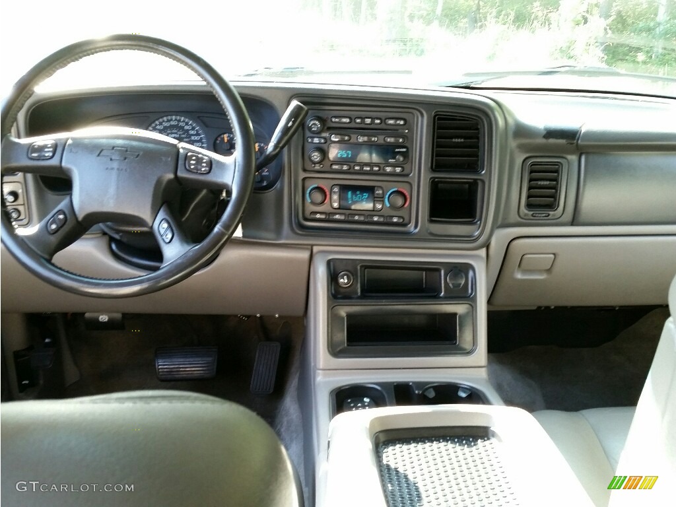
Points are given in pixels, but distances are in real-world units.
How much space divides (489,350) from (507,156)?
960 millimetres

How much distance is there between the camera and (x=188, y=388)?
7.07 ft

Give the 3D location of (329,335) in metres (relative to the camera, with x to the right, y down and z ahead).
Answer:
(-0.02, 0.22, 1.60)

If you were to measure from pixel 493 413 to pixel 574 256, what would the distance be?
2.80ft

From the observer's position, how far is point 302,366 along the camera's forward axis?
6.57ft

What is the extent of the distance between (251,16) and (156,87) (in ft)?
1.06

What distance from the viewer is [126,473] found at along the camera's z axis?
0.79 metres

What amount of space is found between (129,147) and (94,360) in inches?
48.5

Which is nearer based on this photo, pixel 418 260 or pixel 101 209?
pixel 101 209

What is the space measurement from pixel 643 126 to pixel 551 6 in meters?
0.43

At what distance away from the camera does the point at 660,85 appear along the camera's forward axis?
6.14 ft

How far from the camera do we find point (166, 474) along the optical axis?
804mm

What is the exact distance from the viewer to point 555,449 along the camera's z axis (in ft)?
2.94

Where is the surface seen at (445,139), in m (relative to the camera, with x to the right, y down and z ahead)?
(0.27, -0.29, 1.52)

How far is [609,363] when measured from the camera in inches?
90.6

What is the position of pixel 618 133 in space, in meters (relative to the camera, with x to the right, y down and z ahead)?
(0.77, -0.33, 1.62)

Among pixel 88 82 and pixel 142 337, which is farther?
pixel 142 337

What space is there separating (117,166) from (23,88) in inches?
9.3

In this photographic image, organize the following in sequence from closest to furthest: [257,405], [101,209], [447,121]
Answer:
[101,209] → [447,121] → [257,405]

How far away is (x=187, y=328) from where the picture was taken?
2.22 meters

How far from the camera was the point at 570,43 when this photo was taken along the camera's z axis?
173cm

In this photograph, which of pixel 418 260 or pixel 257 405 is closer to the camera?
pixel 418 260

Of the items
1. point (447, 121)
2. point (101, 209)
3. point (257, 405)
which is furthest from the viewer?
point (257, 405)
